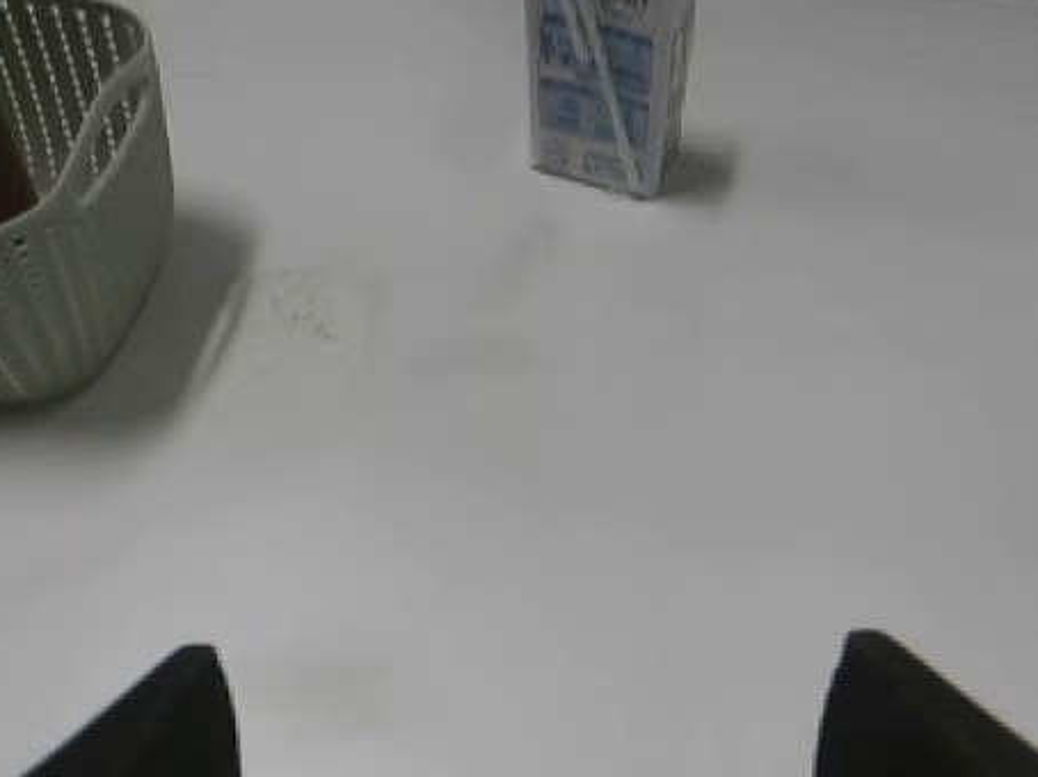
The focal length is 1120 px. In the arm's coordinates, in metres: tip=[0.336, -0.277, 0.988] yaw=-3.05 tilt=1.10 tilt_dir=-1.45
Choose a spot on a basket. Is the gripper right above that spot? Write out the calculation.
Basket: pixel (17, 266)
Where the gripper would land: below the picture
Error right in the picture ≈ -0.165 m
Error up in the picture ≈ 0.228 m
Picture right, in the arm's axes = (cos(yaw), sin(yaw)) = (cos(-3.05), sin(-3.05)) = (-0.996, -0.091)
Picture up, in the arm's axes = (-sin(yaw), cos(yaw)) = (0.091, -0.996)
Move = error right × picture right + error up × picture up = -0.165 × (-0.996, -0.091) + 0.228 × (0.091, -0.996) = (0.185, -0.212) m
Goal = tip + move = (0.336, -0.277) + (0.185, -0.212) = (0.521, -0.489) m
Length of the move = √(0.185² + (-0.212)²) = 0.281 m
Lined up (within 0.02 m)? 0.281 ≥ 0.02, so no
